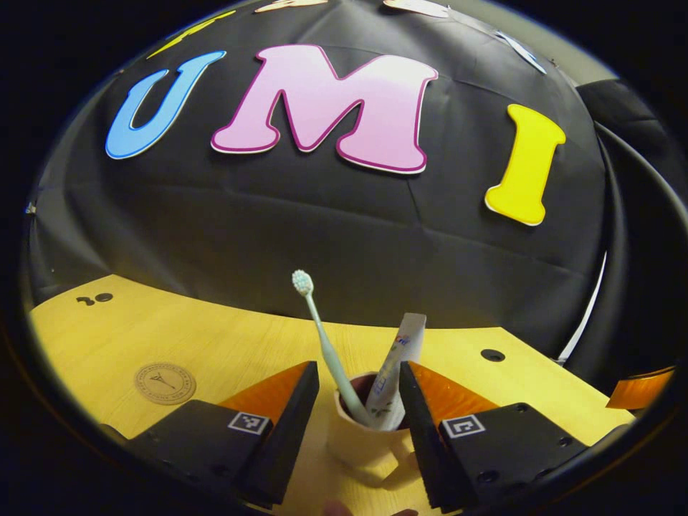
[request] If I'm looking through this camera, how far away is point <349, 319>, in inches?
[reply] 17.7 in
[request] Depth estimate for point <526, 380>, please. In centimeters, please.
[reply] 25.0 cm
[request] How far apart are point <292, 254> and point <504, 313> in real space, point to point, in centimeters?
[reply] 50.6 cm
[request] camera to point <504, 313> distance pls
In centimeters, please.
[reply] 44.5 cm
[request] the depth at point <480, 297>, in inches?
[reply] 16.9 in
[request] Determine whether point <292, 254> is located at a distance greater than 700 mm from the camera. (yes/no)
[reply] No
